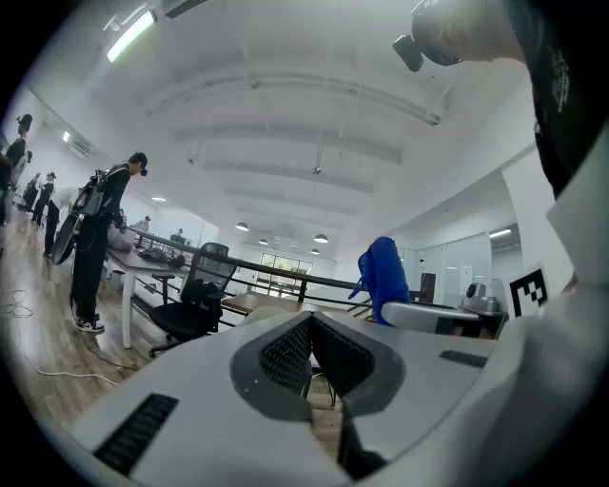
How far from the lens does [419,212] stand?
6.044 ft

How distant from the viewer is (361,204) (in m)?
4.529

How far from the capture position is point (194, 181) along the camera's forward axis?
4149mm

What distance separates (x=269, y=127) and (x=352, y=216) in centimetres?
396.0

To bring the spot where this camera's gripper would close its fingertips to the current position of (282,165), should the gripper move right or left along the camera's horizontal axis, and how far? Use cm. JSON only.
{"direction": "left", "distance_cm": 67.1}

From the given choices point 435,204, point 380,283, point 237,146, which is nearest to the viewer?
point 380,283

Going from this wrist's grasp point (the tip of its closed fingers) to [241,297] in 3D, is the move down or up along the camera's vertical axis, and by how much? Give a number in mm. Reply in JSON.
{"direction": "down", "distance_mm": 390}

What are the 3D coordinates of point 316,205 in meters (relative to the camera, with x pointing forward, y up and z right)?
(5.029, 1.298, 0.339)

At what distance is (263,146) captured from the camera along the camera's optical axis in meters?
2.926

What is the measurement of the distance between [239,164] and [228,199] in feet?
7.748

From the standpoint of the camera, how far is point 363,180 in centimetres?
349.8

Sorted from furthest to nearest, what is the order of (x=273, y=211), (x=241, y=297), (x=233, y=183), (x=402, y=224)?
(x=273, y=211), (x=233, y=183), (x=402, y=224), (x=241, y=297)

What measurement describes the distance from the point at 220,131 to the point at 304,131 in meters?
1.900

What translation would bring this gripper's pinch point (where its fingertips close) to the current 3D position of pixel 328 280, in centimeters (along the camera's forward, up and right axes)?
(137.5, -35.0, 22.4)

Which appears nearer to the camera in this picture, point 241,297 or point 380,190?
point 241,297

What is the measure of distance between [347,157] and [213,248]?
10.216 ft

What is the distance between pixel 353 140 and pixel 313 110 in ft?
3.084

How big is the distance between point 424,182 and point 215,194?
21.119 feet

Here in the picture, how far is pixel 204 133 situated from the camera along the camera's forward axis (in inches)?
96.36

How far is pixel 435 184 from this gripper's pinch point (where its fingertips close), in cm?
240.2

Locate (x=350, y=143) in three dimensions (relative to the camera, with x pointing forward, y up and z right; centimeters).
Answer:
(243.4, 195.1, 85.9)

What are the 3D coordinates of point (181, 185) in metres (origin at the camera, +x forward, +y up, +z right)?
(4.170, 2.115, -4.709)

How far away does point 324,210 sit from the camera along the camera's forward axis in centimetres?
521.5

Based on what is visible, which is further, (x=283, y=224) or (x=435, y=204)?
(x=283, y=224)

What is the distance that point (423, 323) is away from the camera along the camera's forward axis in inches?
4.00

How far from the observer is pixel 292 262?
22.323 ft

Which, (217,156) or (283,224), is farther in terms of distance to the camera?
(283,224)
